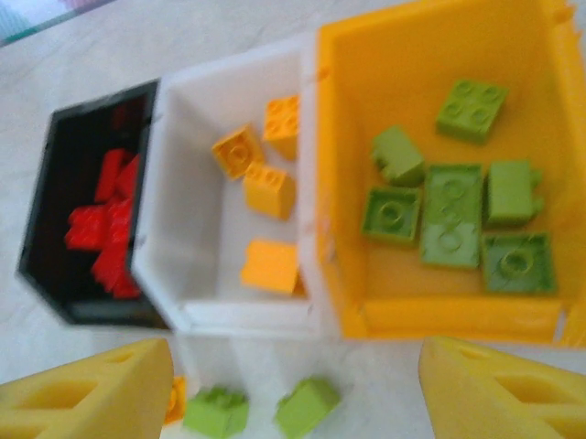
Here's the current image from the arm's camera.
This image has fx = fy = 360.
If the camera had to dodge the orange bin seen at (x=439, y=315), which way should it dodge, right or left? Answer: left
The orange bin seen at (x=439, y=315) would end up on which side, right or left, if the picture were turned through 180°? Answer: left
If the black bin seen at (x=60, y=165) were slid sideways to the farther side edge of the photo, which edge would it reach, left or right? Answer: right
